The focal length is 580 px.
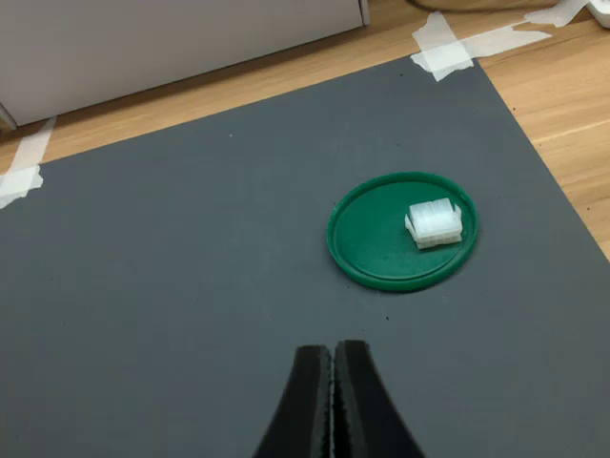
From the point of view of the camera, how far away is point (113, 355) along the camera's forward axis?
0.34 m

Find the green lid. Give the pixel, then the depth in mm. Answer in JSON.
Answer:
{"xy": [367, 239], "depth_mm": 335}

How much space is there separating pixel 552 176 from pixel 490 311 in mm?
99

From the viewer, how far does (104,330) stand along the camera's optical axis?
349 millimetres

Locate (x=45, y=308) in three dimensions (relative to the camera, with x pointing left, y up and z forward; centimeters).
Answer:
(16.7, -5.1, 37.5)

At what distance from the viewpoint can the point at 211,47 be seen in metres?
0.50

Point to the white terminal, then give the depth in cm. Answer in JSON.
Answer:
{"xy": [435, 223], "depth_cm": 31.7}

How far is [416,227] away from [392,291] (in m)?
0.04

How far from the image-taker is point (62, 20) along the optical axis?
473 mm

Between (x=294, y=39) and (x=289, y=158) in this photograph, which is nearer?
(x=289, y=158)

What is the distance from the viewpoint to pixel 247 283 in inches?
13.50

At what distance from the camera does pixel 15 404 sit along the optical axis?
0.33 m

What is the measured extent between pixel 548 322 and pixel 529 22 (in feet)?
0.87

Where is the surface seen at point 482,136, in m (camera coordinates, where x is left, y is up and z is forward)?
(-0.113, 0.058, 0.370)

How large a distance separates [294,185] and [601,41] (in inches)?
9.26

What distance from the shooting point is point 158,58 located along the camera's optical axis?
50.7 cm

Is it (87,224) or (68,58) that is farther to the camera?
(68,58)

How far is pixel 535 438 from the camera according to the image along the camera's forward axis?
0.24 meters

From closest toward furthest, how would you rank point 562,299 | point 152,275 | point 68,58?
point 562,299
point 152,275
point 68,58
